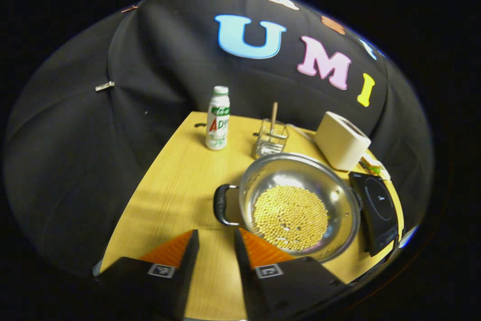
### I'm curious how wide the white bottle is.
5.5cm

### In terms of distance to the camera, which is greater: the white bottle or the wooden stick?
The wooden stick is farther.

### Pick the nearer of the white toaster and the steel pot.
the steel pot

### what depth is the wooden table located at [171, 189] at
It's roughly 29.5cm from the lens.

